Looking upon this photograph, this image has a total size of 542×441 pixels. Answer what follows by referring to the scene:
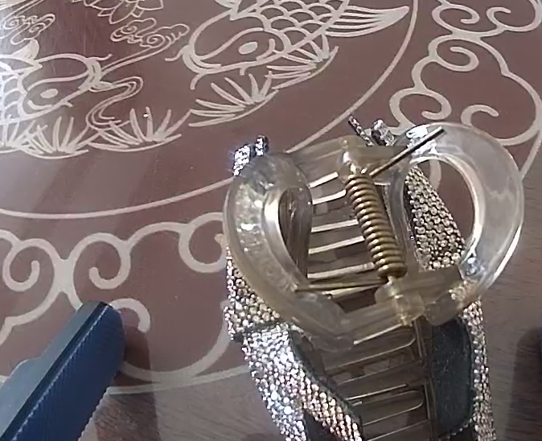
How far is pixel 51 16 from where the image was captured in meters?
0.192

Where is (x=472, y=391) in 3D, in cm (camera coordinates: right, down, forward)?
(3.9, 3.5, 8.8)

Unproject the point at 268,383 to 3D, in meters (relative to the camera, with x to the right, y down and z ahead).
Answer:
(-0.001, 0.032, 0.092)

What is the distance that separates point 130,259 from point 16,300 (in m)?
0.037

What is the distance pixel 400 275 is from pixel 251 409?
4.9cm

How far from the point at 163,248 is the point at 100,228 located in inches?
0.83

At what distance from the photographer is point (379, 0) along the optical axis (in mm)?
175

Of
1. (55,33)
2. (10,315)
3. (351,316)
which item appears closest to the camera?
(351,316)

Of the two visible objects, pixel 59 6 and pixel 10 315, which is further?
pixel 59 6

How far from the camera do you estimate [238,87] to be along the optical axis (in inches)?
6.19

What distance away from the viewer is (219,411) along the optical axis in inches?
4.27

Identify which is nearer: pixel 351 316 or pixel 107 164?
pixel 351 316

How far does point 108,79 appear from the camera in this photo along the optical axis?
16.6 cm

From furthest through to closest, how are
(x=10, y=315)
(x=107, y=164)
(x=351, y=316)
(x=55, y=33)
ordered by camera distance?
(x=55, y=33) → (x=107, y=164) → (x=10, y=315) → (x=351, y=316)

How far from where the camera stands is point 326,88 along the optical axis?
153mm

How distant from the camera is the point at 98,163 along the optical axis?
0.483ft

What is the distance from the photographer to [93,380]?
0.101 meters

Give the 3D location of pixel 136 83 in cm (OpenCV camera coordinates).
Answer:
(-4.8, -4.6, 16.3)

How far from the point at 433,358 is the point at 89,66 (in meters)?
0.154

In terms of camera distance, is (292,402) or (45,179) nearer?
(292,402)

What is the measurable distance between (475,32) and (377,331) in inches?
5.15

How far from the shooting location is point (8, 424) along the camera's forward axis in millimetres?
71
